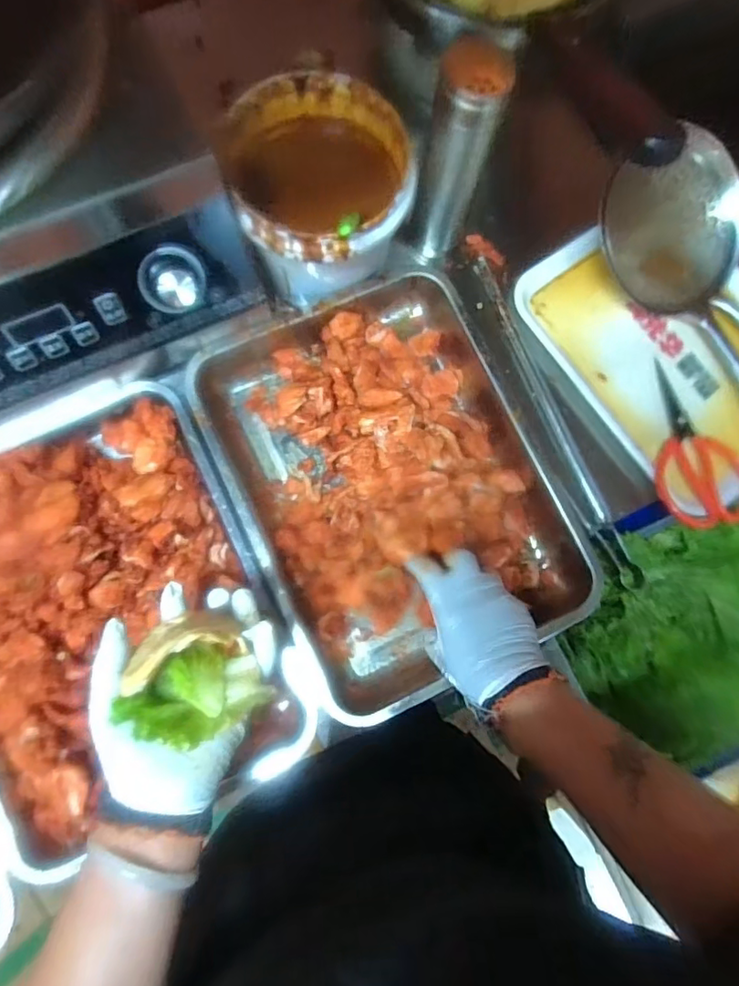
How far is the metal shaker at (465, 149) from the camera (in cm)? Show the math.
Endpoints: (478, 36), (442, 260)
True size ~ 23.1 cm
Size in pixels = sqrt((478 - 442)**2 + (260 - 36)**2) = 227 px
Focal length ~ 550 px
Depth = focal length * true size / size in pixels = 550 * 23.1 / 227 = 56.0 cm
